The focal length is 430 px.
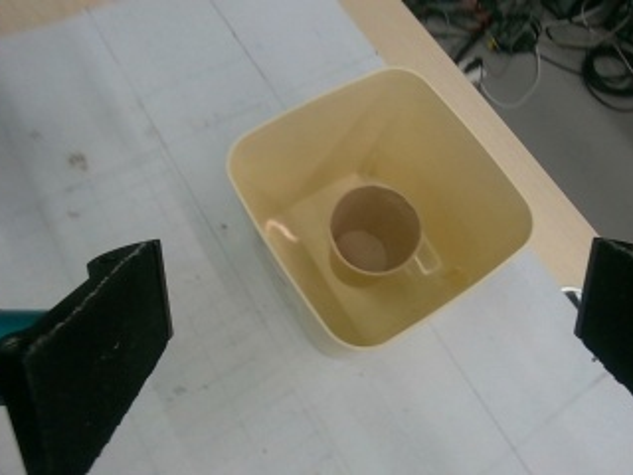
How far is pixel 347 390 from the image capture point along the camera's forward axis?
1.166 ft

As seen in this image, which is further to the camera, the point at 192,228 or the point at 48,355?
the point at 192,228

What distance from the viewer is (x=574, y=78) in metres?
1.343

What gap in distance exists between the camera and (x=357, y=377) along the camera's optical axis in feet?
1.180

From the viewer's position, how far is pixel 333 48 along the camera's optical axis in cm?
48.4

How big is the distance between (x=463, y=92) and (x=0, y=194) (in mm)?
481

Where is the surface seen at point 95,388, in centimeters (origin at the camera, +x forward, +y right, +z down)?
(6.8, -3.4, 2.4)

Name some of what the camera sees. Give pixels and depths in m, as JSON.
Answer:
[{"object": "brown cup", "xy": [376, 232], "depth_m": 0.396}]

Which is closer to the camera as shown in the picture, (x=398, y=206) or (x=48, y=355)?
(x=48, y=355)

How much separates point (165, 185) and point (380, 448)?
0.299 metres

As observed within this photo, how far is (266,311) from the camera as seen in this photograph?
0.373 meters

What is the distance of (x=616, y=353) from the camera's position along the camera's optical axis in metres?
0.084

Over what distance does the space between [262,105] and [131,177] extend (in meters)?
0.148

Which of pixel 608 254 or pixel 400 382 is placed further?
pixel 400 382

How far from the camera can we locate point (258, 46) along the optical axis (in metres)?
0.476

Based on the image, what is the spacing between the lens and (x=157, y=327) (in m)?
0.089

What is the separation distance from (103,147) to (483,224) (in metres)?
0.352

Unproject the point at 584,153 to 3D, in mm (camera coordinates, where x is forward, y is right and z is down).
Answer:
(1245, 792, -249)
